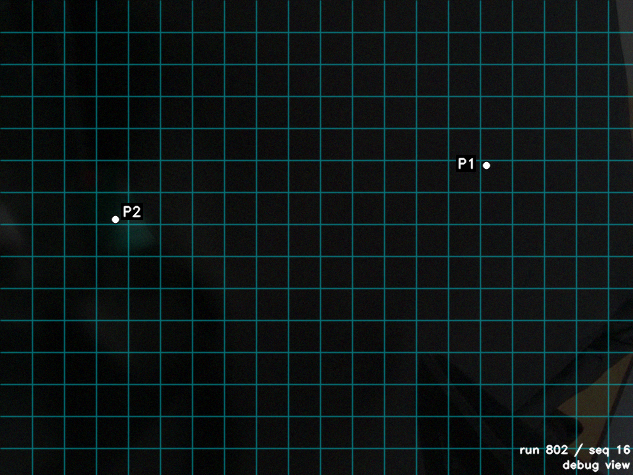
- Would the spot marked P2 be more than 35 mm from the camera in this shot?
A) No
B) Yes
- B
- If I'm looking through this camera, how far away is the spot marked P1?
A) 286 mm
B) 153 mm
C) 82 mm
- B
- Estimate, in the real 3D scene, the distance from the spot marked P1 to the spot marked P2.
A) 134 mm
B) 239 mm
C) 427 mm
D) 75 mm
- A
